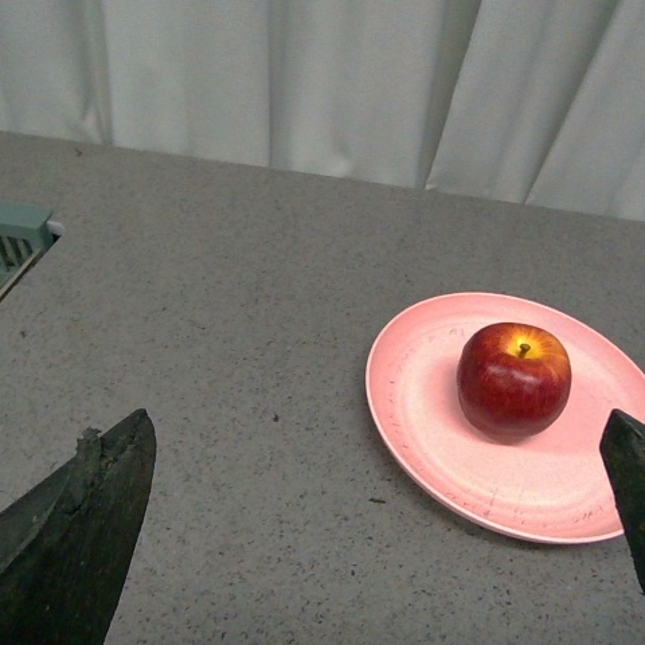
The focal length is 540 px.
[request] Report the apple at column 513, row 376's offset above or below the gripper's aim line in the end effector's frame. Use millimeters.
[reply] Down 136 millimeters
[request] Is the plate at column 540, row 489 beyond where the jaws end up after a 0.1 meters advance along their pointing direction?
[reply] Yep
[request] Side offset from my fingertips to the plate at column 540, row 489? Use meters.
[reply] Right 0.142 meters
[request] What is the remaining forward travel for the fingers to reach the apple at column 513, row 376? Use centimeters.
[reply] About 21.1 centimeters
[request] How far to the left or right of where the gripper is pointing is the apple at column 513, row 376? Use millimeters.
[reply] Right 116 millimeters
